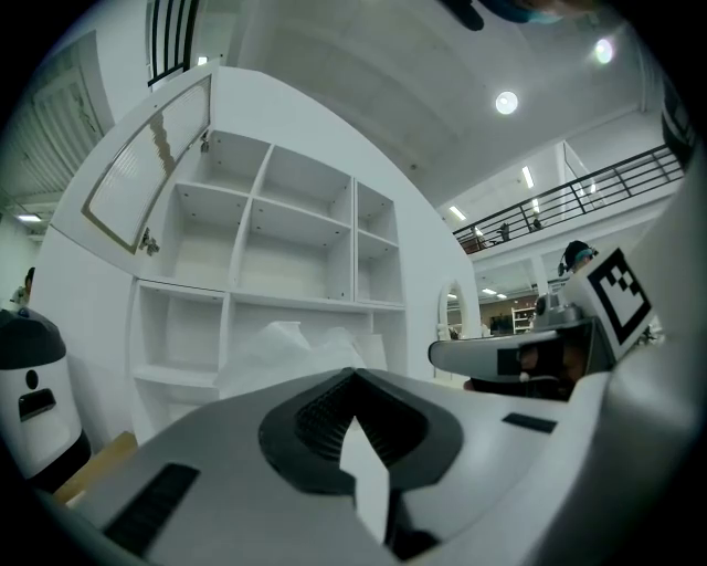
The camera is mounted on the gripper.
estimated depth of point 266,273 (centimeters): 68.3
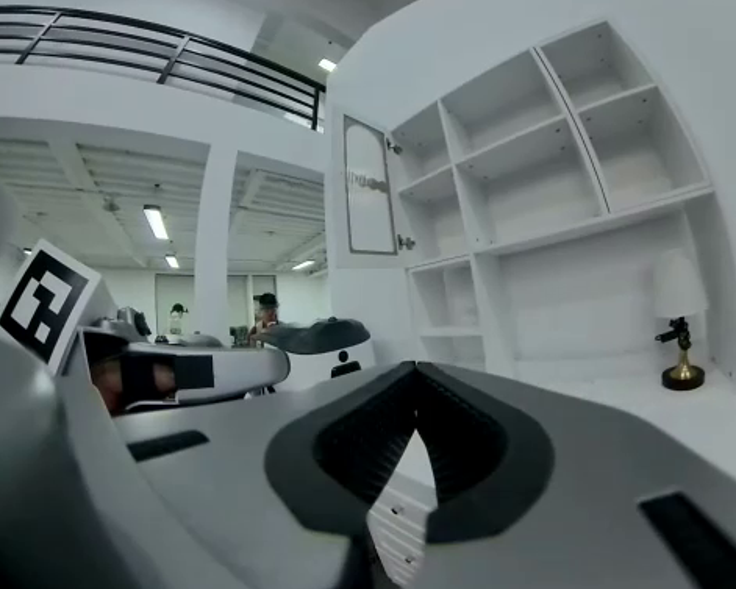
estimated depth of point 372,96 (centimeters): 142.8
